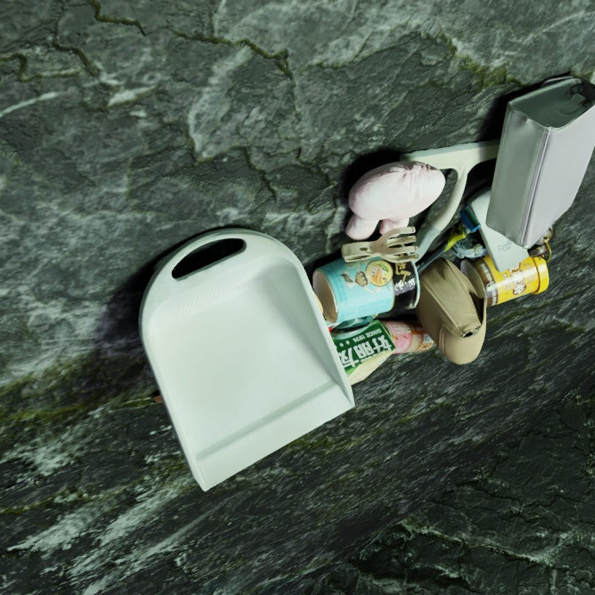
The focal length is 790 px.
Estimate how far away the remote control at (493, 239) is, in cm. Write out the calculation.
Opposite edges: (473, 197), (517, 266)
Physical span across the line of sight: about 12.5 cm
Span in pixels = sqrt((517 - 473)^2 + (266 - 197)^2) = 82 px
Depth = focal length * physical span / span in pixels = 790 * 12.5 / 82 = 120.4 cm
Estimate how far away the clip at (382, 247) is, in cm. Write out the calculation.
Opposite edges: (340, 250), (415, 242)
Physical span across the line of sight: about 9.9 cm
Span in pixels = sqrt((415 - 340)^2 + (250 - 242)^2) = 75 px
Depth = focal length * physical span / span in pixels = 790 * 9.9 / 75 = 104.3 cm
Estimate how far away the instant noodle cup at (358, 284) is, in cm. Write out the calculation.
Opposite edges: (312, 287), (417, 256)
Physical span across the line of sight: about 15.0 cm
Span in pixels = sqrt((417 - 312)^2 + (287 - 256)^2) = 109 px
Depth = focal length * physical span / span in pixels = 790 * 15.0 / 109 = 108.7 cm
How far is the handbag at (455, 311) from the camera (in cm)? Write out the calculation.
Opposite edges: (451, 262), (451, 362)
Physical span across the line of sight: about 16.3 cm
Span in pixels = 362 - 262 = 100 px
Depth = focal length * physical span / span in pixels = 790 * 16.3 / 100 = 128.8 cm
